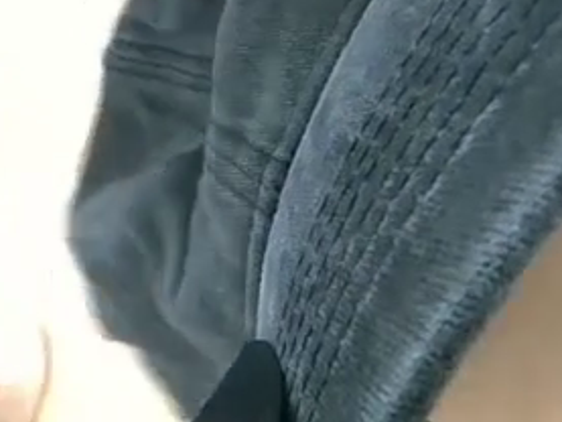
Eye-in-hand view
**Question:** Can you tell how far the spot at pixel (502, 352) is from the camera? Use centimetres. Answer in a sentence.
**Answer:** The z-distance from the camera to the spot at pixel (502, 352) is 17.5 cm.

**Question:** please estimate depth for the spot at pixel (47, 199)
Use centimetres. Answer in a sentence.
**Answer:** Along the camera's viewing axis, the spot at pixel (47, 199) is 28.0 cm out.

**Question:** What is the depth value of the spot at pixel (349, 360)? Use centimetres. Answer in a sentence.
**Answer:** The camera is separated from the spot at pixel (349, 360) by 7.7 cm.

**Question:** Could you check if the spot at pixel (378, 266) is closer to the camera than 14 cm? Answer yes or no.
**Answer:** yes

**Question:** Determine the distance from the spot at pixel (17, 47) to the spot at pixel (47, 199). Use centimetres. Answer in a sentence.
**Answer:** The distance from the spot at pixel (17, 47) to the spot at pixel (47, 199) is 7.4 cm.

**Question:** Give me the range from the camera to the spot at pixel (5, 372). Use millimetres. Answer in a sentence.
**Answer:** Measured from the camera, the spot at pixel (5, 372) is 291 mm away.

